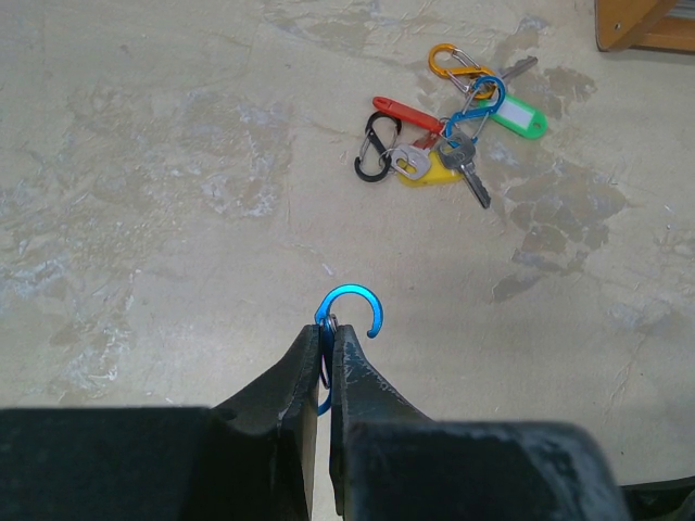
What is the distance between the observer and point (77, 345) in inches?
9.68

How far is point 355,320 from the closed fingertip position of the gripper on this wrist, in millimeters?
112

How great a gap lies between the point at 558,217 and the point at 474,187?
6.1cm

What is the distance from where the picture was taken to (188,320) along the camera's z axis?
252mm

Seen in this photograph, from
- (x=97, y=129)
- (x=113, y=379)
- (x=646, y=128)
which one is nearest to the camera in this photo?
(x=113, y=379)

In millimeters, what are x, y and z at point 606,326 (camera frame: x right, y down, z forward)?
(163, 40, 270)

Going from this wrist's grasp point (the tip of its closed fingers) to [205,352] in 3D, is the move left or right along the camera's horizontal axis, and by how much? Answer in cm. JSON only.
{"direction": "left", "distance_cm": 7.9}

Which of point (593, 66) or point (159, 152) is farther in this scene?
point (593, 66)

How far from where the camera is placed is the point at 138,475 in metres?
0.029

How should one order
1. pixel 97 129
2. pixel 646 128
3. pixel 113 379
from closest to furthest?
1. pixel 113 379
2. pixel 97 129
3. pixel 646 128

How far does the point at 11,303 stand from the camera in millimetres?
247

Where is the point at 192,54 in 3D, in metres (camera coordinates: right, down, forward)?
(-0.106, -0.138, 0.276)

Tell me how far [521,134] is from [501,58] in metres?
0.059

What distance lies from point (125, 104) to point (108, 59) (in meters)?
0.034

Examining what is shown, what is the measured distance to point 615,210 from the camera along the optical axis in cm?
28.1

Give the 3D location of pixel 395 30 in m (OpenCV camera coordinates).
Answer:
(0.030, -0.161, 0.289)

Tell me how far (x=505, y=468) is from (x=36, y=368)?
0.292 meters

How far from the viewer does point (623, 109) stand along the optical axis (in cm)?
29.2

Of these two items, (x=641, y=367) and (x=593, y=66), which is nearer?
(x=641, y=367)

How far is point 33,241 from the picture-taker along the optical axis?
25.2 centimetres

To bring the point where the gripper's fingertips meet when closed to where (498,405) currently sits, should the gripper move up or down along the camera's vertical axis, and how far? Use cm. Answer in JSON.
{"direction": "down", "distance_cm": 6.2}

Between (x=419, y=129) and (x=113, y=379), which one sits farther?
(x=419, y=129)

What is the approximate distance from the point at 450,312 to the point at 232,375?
0.137 meters

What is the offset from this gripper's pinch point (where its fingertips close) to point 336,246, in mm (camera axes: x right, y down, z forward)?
(-2, -36, 117)

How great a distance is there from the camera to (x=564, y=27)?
0.978 feet

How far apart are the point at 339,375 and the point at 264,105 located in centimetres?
22.6

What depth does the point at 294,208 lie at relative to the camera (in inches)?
10.49
